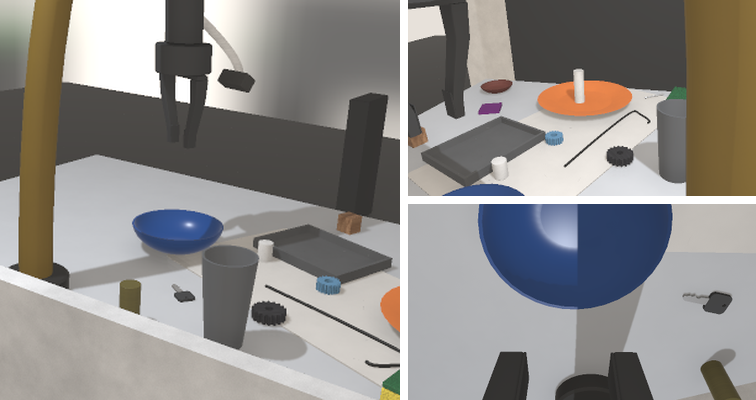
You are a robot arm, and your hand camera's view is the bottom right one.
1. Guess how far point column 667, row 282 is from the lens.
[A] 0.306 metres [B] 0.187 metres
[A]
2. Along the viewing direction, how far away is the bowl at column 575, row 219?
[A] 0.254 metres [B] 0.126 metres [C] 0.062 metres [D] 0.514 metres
[A]
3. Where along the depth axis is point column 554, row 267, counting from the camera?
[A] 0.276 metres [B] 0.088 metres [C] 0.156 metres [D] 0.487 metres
[A]
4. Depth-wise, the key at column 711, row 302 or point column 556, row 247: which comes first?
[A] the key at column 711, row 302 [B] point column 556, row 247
[B]
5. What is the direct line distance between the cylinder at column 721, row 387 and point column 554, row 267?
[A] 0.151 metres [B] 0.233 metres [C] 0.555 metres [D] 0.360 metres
[B]
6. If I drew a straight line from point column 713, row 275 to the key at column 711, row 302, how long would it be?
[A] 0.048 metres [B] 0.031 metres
[B]
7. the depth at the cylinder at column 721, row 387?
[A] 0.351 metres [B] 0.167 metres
[A]
